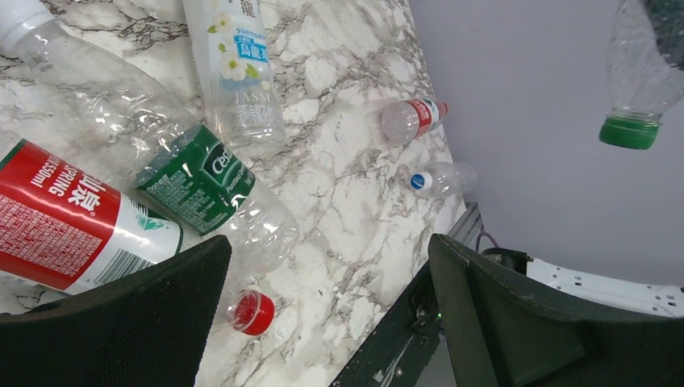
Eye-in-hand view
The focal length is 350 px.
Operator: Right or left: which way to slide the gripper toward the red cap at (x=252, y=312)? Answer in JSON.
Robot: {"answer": "left"}
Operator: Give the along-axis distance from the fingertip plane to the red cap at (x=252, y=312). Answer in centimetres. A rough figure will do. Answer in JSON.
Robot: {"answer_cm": 2}
